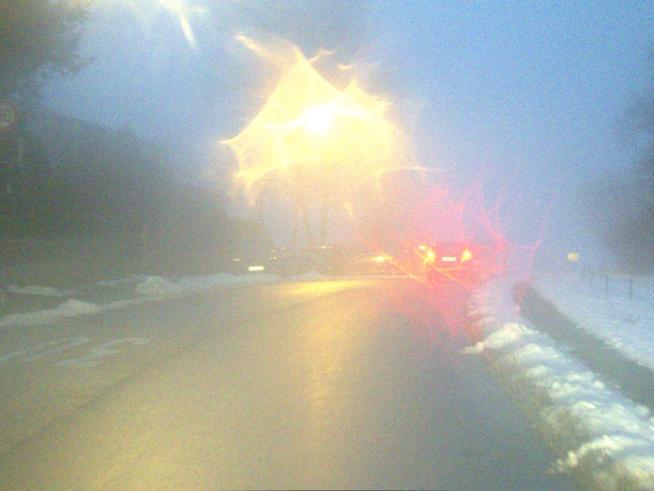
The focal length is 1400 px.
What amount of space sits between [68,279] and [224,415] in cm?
2209

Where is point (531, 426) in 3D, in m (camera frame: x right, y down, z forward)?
(1.53, 1.34, 10.44)

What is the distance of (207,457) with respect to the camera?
8991 mm

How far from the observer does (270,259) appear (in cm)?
5030

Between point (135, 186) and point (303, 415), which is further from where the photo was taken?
point (135, 186)

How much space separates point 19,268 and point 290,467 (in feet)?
59.2

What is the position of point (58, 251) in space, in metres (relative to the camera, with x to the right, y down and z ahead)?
(-6.18, 0.13, 32.24)

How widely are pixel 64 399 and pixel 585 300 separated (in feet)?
45.5

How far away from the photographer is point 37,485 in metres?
8.05

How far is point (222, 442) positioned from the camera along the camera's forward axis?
9.93 m

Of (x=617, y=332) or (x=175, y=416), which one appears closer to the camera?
(x=175, y=416)

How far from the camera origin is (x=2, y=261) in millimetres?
31394

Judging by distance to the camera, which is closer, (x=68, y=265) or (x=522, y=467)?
(x=522, y=467)

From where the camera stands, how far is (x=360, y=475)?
8.43 metres

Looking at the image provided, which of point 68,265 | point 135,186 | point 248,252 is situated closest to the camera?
point 68,265

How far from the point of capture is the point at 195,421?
10.6m

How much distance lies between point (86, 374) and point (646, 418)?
20.9 ft

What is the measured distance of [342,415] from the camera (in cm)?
1093

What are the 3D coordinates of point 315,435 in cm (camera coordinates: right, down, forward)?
(-8, 133, 988)

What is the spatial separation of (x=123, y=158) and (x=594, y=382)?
119ft

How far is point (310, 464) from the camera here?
868 centimetres

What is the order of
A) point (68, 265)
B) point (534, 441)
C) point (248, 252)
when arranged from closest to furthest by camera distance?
point (534, 441)
point (68, 265)
point (248, 252)

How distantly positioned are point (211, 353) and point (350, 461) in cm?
783
